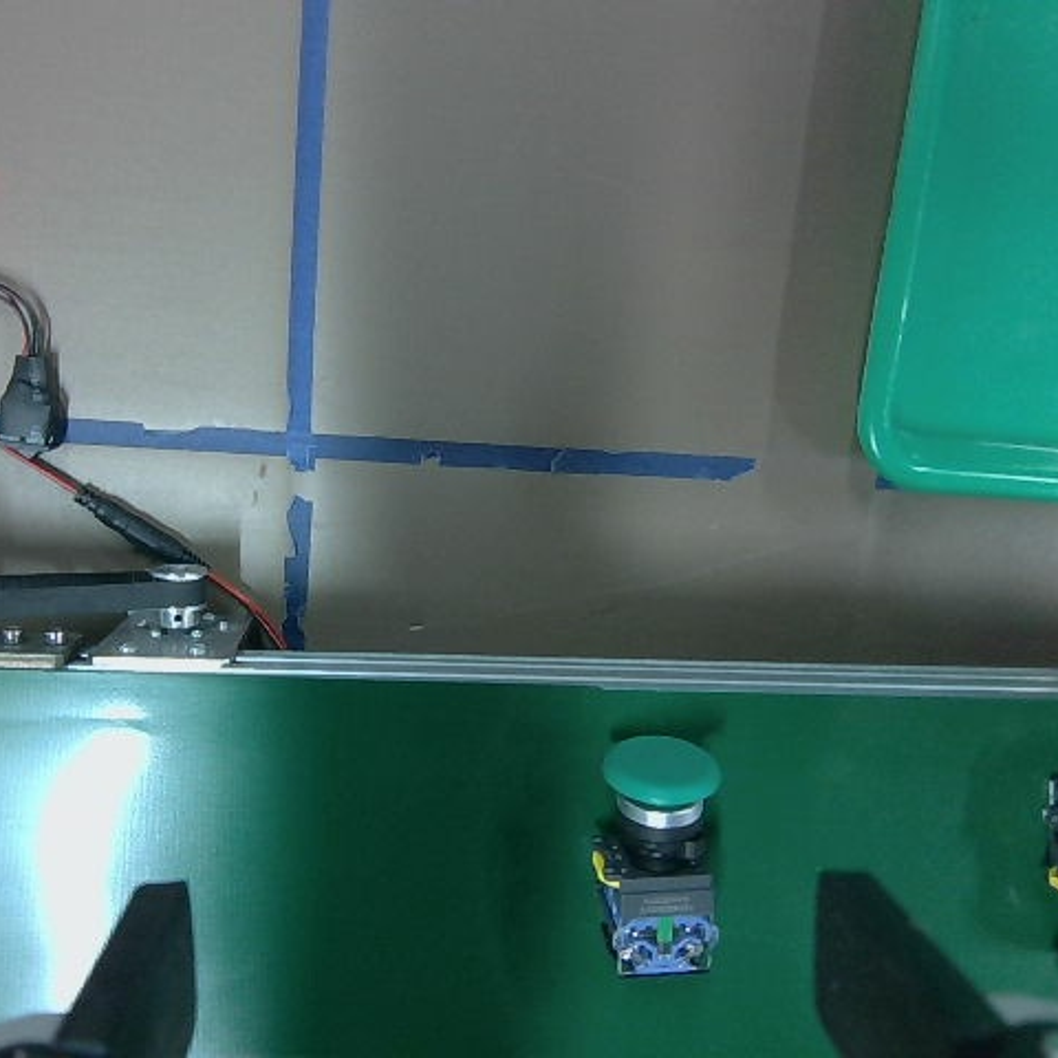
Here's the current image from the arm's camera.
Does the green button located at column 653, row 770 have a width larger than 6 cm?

no

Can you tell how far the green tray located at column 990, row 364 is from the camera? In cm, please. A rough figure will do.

about 41 cm

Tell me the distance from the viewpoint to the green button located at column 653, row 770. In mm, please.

about 347 mm

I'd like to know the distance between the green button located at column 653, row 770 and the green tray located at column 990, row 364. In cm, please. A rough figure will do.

about 22 cm

